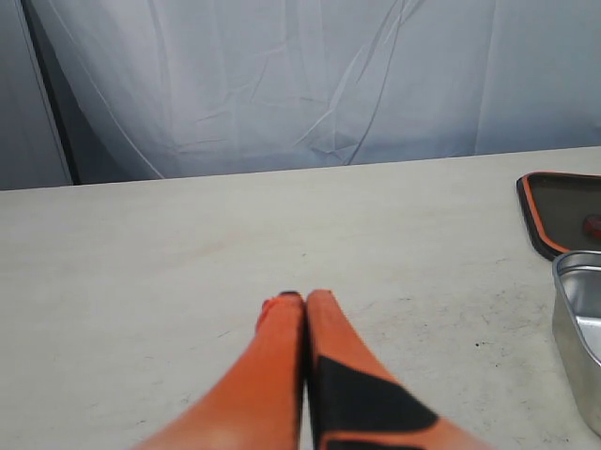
- what's the gap in depth from pixel 438,323 to the lid located at 563,211
[A] 98 mm
[B] 155 mm
[C] 244 mm
[D] 385 mm
- [B] 155 mm
- What's the depth to pixel 141,296?
[A] 439 mm
[B] 204 mm
- [A] 439 mm
- Depth reading at pixel 445,292?
[A] 431 mm
[B] 655 mm
[C] 994 mm
- [A] 431 mm
